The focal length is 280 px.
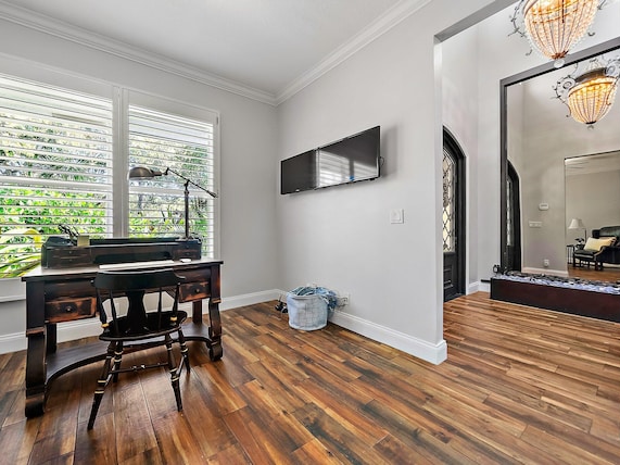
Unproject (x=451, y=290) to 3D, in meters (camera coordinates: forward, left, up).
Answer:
(4.05, -2.04, -0.84)

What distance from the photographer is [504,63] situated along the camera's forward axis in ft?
13.9

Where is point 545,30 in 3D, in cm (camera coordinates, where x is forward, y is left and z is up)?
(231, -193, 165)

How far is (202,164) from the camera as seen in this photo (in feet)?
10.7

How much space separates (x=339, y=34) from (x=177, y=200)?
2402 millimetres

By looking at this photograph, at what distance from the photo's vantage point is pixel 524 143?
4.80 meters

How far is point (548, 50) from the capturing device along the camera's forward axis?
2.39 meters

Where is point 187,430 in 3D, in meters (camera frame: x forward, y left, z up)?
(1.41, 0.64, -1.03)

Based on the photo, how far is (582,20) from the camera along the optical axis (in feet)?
7.26

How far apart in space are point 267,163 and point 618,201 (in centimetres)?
483

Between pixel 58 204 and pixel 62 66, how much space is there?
4.19 ft

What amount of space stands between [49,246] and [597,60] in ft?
20.5

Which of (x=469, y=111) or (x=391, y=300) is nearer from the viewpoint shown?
(x=391, y=300)

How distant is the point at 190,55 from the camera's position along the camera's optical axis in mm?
2957

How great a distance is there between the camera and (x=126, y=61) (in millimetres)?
2817

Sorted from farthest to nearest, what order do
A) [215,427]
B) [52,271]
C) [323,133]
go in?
[323,133] > [52,271] > [215,427]

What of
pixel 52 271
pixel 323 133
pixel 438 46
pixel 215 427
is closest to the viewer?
pixel 215 427

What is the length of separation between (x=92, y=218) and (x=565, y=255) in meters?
6.44

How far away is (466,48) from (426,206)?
3.55m

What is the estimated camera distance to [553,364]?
2.14m

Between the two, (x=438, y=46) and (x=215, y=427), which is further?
(x=438, y=46)

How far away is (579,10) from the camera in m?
2.16

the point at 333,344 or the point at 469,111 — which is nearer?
the point at 333,344
